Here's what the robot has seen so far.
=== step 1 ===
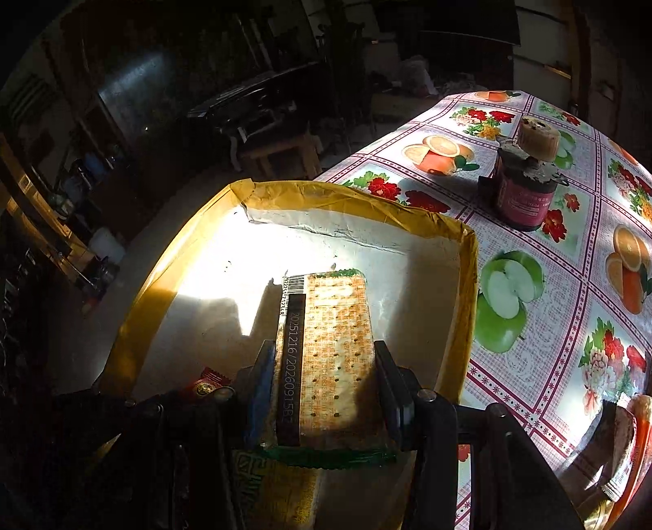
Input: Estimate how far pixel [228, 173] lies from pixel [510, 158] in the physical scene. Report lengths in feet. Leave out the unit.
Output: 7.5
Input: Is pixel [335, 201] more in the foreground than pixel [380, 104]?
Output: Yep
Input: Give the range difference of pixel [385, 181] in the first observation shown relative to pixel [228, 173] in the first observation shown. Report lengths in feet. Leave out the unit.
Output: -5.9
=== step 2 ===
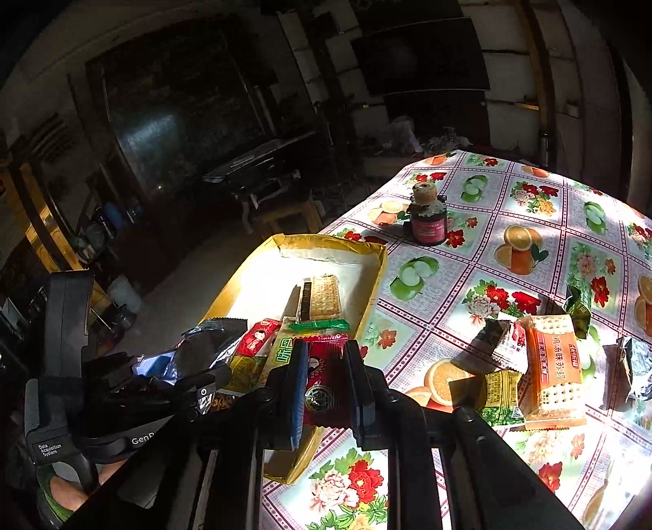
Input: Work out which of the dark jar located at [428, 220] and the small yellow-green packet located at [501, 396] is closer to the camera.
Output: small yellow-green packet
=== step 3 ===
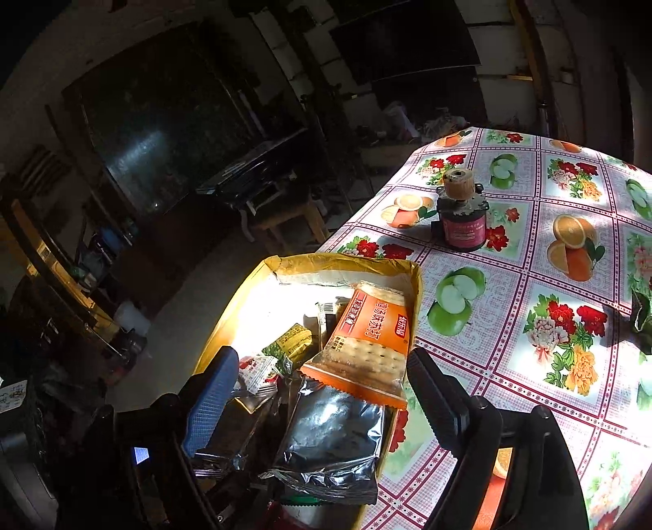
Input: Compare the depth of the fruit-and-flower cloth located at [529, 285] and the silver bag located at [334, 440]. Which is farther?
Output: fruit-and-flower cloth
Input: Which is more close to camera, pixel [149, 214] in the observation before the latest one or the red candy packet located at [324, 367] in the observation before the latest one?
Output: red candy packet located at [324, 367] in the observation before the latest one
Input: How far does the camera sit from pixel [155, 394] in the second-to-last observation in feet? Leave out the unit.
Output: 0.4
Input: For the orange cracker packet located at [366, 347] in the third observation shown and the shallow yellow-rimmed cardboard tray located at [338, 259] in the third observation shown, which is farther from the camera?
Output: shallow yellow-rimmed cardboard tray
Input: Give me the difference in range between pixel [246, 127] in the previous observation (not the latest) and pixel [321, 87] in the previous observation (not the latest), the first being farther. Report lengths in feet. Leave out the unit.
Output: 1.3
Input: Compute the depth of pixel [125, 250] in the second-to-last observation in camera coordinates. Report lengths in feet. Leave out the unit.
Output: 6.8
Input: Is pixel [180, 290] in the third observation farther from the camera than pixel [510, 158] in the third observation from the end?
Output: Yep
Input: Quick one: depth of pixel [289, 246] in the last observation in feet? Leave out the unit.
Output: 5.6
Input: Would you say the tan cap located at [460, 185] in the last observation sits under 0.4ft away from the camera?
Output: Nope
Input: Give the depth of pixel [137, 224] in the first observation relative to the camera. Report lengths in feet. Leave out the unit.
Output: 6.7
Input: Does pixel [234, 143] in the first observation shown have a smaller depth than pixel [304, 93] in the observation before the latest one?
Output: Yep
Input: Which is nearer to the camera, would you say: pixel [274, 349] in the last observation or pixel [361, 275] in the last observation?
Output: pixel [274, 349] in the last observation
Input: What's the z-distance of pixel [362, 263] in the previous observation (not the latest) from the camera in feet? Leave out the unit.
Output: 1.2
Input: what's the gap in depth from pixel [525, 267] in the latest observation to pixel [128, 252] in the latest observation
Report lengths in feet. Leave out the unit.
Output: 6.0
